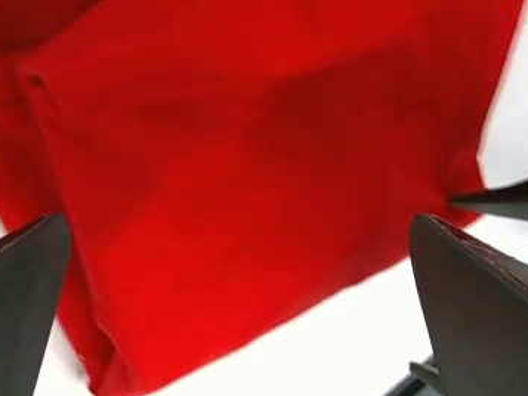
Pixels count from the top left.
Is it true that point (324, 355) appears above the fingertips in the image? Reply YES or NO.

NO.

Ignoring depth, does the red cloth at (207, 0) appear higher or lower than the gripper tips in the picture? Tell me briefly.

In the picture, the red cloth at (207, 0) appears higher than the gripper tips.

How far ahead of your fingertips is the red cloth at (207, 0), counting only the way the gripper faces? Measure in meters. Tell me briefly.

The red cloth: 0.061 metres.

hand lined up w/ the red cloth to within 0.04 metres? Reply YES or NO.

YES

